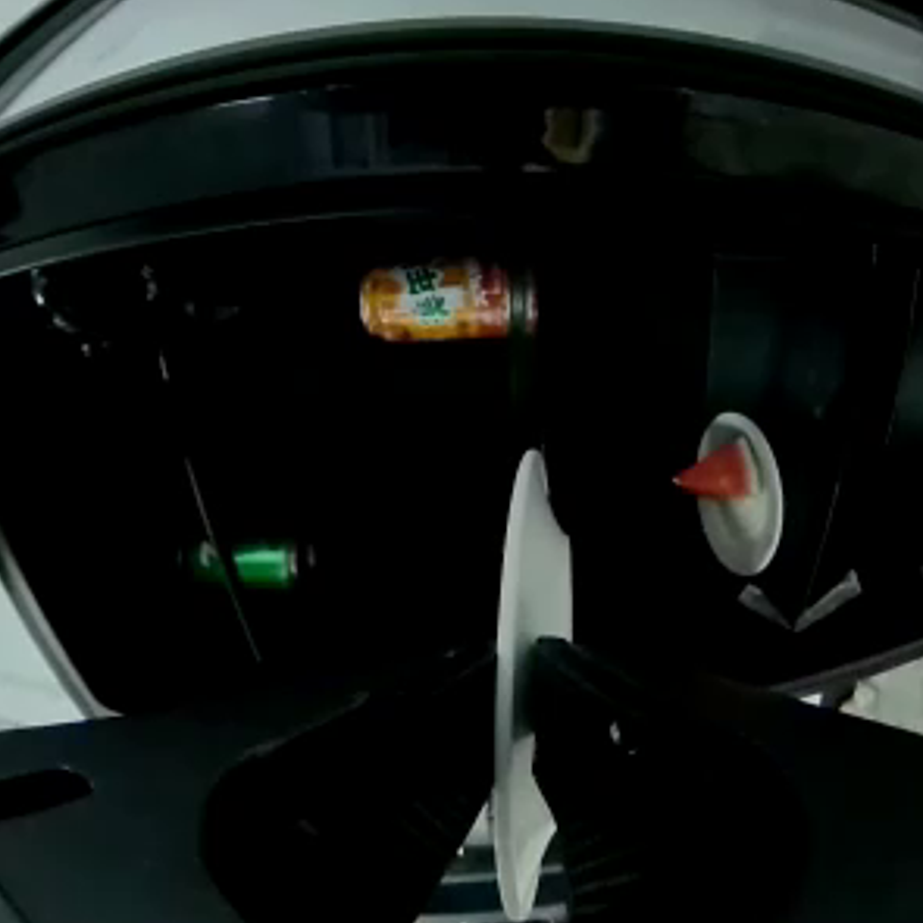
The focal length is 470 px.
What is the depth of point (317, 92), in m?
0.110
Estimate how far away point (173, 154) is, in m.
0.119
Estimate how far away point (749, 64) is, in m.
0.110
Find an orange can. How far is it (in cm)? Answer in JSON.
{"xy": [455, 298], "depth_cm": 32.2}
